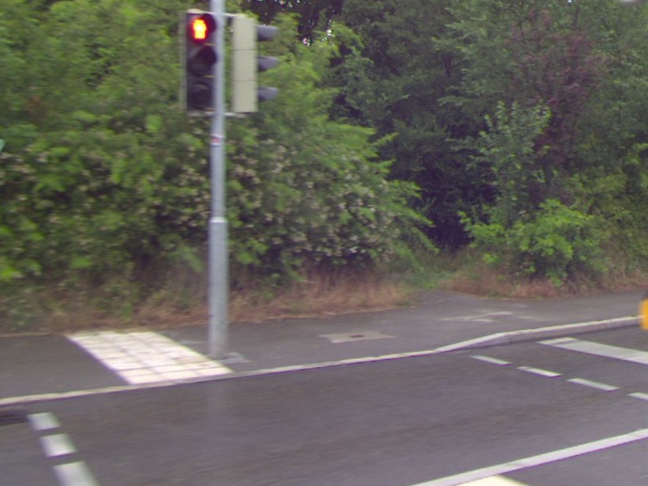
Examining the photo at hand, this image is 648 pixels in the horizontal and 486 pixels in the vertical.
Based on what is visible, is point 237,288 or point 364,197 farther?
point 364,197

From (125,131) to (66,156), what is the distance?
2.52ft

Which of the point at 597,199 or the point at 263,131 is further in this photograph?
the point at 597,199

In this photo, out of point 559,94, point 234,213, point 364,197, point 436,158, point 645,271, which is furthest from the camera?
point 436,158

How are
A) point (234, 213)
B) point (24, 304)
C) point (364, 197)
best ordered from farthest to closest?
point (364, 197) → point (234, 213) → point (24, 304)

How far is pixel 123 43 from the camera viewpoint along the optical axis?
1089 cm

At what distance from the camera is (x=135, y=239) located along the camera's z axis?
10.8 metres

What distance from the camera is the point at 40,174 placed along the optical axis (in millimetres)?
9921

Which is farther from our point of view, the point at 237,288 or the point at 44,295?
the point at 237,288

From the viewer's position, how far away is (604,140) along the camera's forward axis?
14.6 meters

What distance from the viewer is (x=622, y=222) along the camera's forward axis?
48.2ft

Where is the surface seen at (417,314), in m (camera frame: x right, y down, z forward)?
(1.18, 0.85, 9.97)

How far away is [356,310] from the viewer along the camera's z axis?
1177 cm

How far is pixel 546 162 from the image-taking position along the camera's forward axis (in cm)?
1414

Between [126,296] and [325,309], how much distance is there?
2.57m

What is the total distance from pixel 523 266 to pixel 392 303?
2690 mm

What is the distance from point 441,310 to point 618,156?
694cm

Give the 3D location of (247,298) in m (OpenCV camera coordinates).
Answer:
(-0.99, 0.71, 11.21)

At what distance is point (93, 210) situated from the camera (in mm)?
10122

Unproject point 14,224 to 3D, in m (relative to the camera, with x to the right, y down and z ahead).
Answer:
(-3.65, -0.24, 10.20)

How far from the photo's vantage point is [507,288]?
1262 cm

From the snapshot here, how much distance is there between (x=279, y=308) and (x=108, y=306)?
2128 mm

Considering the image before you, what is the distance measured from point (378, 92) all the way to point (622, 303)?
36.6 feet
